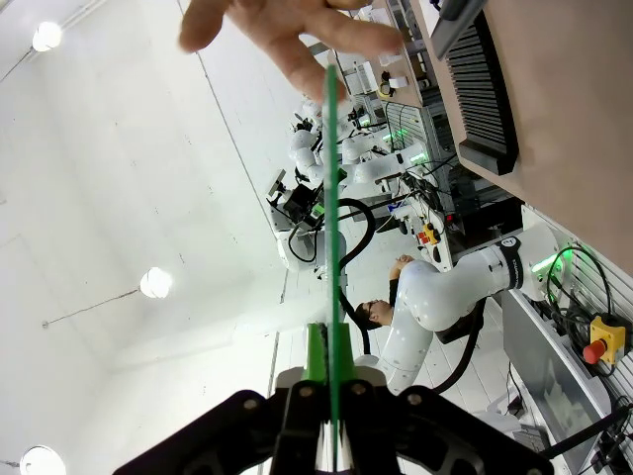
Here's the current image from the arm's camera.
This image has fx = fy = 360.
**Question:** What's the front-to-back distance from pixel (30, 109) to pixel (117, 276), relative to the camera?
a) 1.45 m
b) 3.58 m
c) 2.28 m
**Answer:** a

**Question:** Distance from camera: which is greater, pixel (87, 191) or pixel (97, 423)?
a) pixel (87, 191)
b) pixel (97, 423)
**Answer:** a

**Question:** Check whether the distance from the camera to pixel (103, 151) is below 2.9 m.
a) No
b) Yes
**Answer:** a

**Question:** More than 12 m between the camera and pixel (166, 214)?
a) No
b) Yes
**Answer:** a

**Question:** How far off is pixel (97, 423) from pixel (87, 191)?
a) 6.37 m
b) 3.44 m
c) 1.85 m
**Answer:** b

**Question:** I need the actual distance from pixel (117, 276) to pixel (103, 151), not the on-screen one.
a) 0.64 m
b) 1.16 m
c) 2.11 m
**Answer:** c

